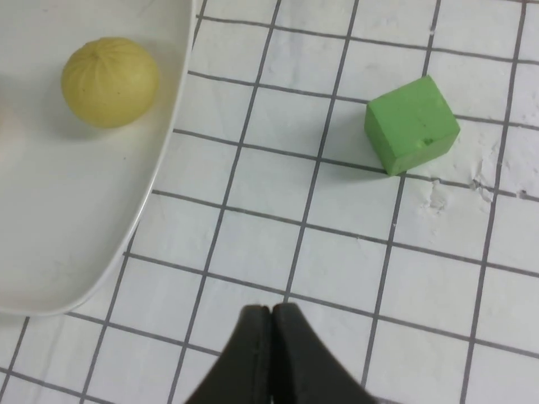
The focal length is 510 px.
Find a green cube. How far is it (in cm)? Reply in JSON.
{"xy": [410, 122], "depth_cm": 25.8}
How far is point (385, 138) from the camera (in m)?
0.261
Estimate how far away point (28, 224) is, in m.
0.309
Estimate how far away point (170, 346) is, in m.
0.284
